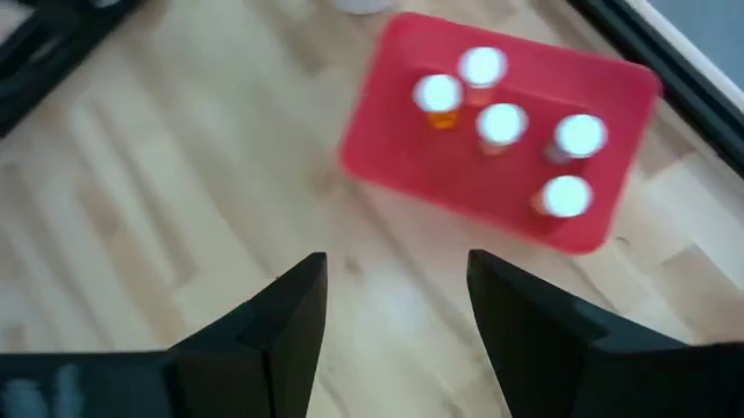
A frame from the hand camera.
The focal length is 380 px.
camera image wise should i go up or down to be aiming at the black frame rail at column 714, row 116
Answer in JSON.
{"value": "up"}
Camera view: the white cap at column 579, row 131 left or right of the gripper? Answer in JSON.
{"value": "right"}
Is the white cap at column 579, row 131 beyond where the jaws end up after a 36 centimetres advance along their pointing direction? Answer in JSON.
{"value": false}
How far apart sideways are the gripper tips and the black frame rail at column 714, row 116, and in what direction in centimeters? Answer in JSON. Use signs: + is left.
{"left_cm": -23.3}
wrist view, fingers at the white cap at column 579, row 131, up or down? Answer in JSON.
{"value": "up"}
